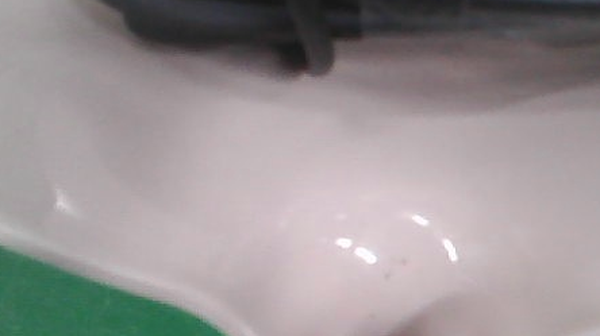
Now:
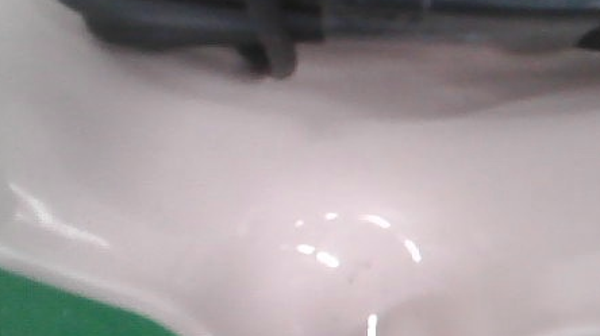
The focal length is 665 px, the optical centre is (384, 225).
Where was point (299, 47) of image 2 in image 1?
[337, 44]
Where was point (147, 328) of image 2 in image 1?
[195, 327]
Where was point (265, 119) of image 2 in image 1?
[303, 115]
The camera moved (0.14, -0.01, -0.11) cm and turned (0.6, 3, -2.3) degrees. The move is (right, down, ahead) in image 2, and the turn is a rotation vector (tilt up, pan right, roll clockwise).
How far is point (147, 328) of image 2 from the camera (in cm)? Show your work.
Same point in image 1: (195, 327)
Lens distortion: small
Without the rotation = (195, 327) rotated by (-0.6, -3, 2.3) degrees = (152, 327)
Disparity in x = 152 - 147 = 5 px, too small to triangulate
Estimated depth ≈ 18.1 cm
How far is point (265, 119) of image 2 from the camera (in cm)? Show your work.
Same point in image 1: (303, 115)
Lens distortion: small
Without the rotation = (303, 115) rotated by (-0.6, -3, 2.3) degrees = (272, 117)
Disparity in x = 272 - 265 = 7 px, too small to triangulate
Estimated depth ≈ 12.9 cm
